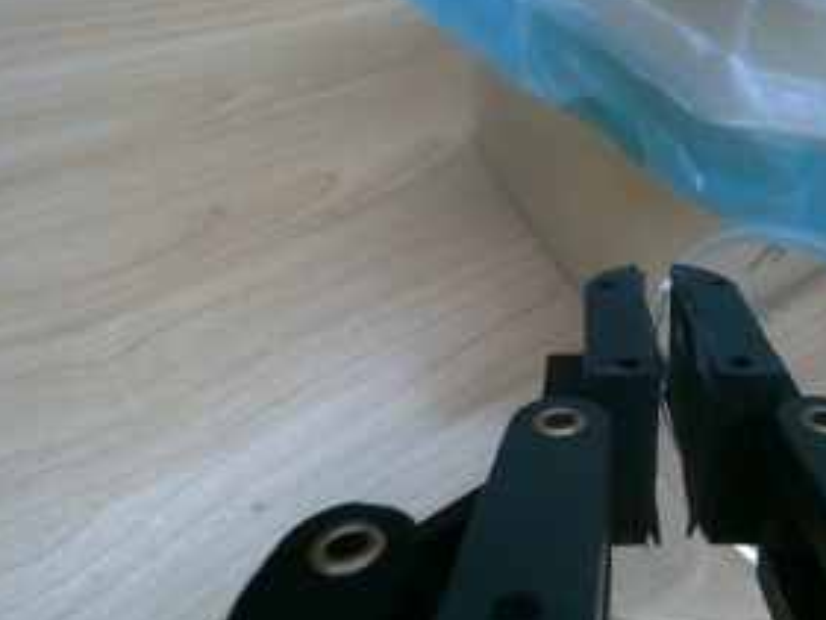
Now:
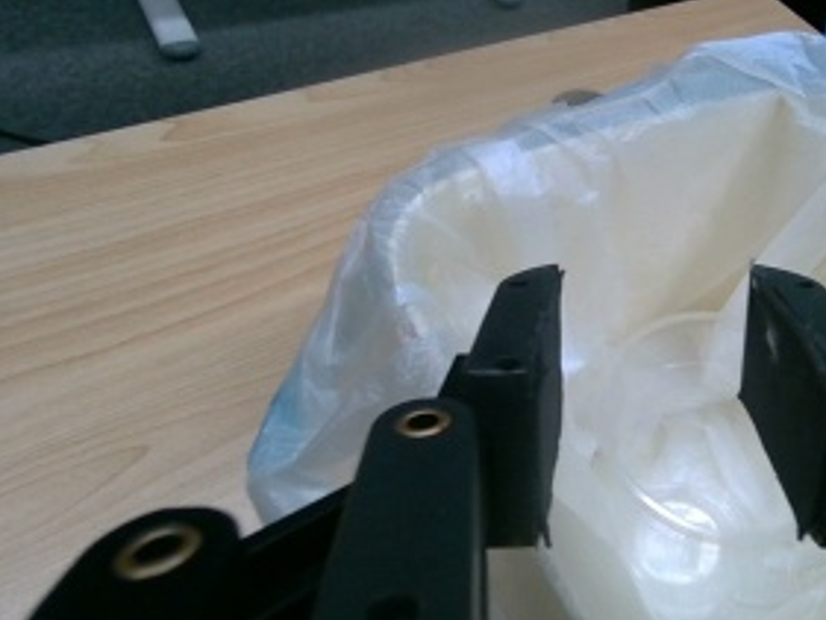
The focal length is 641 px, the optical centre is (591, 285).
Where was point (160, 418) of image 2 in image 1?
[241, 77]
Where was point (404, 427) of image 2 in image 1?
on the gripper
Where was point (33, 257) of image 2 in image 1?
out of view
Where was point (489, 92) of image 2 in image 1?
out of view
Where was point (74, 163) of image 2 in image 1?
out of view
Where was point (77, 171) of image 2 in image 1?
out of view
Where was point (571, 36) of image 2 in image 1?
out of view
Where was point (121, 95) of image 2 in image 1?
hidden
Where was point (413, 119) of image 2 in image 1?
out of view
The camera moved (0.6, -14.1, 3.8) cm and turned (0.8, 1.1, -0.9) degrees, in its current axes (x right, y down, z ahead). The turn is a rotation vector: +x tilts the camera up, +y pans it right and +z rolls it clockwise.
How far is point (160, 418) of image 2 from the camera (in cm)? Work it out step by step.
Same point in image 1: (241, 77)
Lens distortion: small
Without the rotation = (241, 77) rotated by (-0.8, -1.1, 0.9) degrees = (230, 79)
Parallax in y = 79 - 418 = -339 px
Pixels from centre = 79 - 285 = -206 px
Depth = (focal length · move down - pixels from centre · move ahead) / parallax = (641 · (-14.1) - (-206) · 3.8) / (-339) = (-9038.1 - (-782.8)) / (-339) = -8255.3 / (-339) = 24.4 cm
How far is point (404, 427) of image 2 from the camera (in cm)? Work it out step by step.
Same point in image 1: it moves with the camera, so can't triangulate
Estimated depth ≈ 6.9 cm
